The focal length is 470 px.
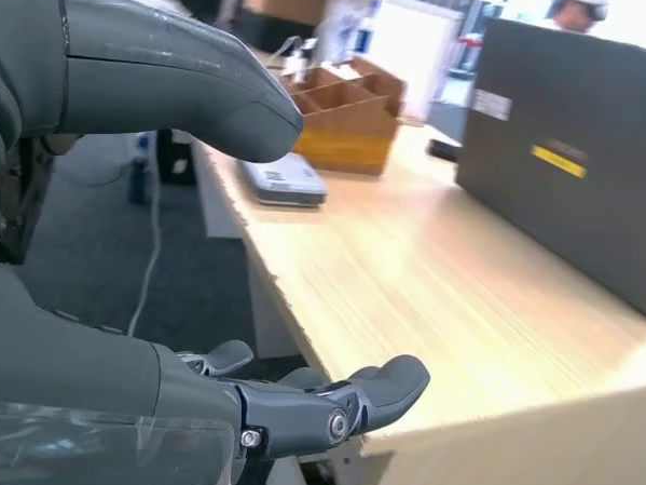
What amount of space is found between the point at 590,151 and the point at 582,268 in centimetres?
14.3

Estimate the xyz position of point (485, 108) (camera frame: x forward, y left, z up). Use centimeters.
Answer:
(67.5, -23.2, 19.1)

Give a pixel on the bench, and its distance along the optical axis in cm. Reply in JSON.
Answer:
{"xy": [450, 296], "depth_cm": 45.5}

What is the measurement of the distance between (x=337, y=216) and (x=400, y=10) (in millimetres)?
787

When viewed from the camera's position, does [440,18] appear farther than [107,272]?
No

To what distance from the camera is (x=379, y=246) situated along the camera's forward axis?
0.51 meters

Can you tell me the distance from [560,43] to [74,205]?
5.861ft

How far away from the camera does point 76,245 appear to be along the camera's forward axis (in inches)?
62.36

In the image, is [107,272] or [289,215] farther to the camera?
[107,272]

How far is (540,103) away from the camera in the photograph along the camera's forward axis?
587mm

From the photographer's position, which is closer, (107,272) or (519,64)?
(519,64)

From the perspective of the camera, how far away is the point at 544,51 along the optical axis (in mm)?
567

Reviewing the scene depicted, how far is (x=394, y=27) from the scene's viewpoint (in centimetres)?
113.6

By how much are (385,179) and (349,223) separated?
19.6 centimetres

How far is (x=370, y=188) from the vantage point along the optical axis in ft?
2.20

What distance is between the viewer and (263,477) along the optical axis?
1.06 m

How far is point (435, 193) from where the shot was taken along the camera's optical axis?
71.7 cm

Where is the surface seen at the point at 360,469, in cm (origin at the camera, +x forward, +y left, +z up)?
(32.8, -2.7, -16.1)
